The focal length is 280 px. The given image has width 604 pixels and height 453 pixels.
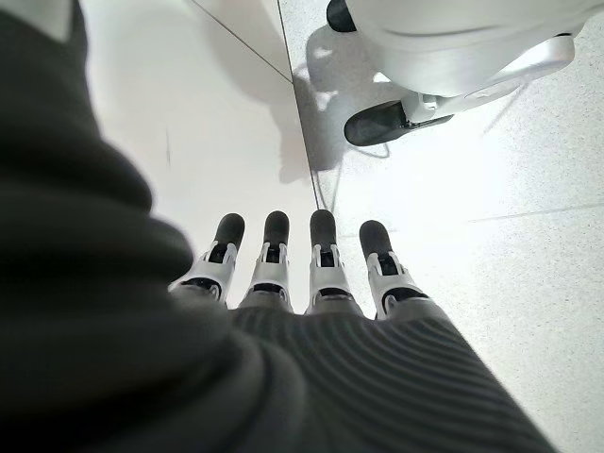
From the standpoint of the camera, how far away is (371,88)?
0.490 metres

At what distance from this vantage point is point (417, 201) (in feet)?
1.628

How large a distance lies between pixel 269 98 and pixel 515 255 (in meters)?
0.468

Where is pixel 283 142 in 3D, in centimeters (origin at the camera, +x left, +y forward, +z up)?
(-0.8, 38.1, 11.7)

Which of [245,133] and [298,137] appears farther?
[298,137]

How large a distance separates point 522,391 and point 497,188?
0.363 metres

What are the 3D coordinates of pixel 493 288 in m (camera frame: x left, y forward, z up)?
(-0.370, 0.482, -0.104)

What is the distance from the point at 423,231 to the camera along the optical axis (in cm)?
50.2

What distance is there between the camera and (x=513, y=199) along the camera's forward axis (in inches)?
17.83

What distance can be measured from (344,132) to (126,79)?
412 mm

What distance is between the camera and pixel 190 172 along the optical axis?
0.200 metres

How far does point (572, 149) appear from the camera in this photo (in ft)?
1.374

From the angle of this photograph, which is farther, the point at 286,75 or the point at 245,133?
the point at 286,75

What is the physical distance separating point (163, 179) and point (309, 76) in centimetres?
43.5

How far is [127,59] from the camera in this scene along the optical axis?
166 mm

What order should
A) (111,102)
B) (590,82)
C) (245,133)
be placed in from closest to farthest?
(111,102) < (245,133) < (590,82)

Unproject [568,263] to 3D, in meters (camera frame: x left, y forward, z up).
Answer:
(-0.464, 0.440, -0.057)

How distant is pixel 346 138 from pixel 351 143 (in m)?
0.013

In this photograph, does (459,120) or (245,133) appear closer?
(245,133)

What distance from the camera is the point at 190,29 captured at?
22.8cm

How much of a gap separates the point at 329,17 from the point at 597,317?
66.0 cm

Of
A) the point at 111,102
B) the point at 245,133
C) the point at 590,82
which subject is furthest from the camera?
the point at 590,82

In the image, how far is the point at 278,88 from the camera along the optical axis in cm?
39.3
